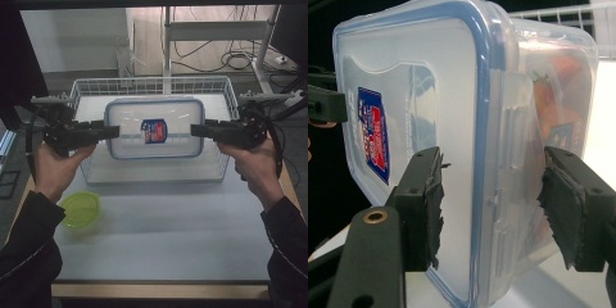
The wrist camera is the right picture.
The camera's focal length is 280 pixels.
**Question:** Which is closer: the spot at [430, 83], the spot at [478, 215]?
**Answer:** the spot at [478, 215]

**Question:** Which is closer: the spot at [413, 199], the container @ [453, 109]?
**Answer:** the spot at [413, 199]

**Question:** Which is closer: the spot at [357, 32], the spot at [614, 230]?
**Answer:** the spot at [614, 230]

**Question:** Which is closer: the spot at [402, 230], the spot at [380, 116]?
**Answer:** the spot at [402, 230]

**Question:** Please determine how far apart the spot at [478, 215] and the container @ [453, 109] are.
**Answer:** approx. 38 millimetres

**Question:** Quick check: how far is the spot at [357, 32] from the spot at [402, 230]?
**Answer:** approx. 177 millimetres

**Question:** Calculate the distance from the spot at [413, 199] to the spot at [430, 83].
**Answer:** approx. 64 millimetres

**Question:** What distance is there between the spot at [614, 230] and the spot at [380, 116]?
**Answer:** approx. 166 millimetres

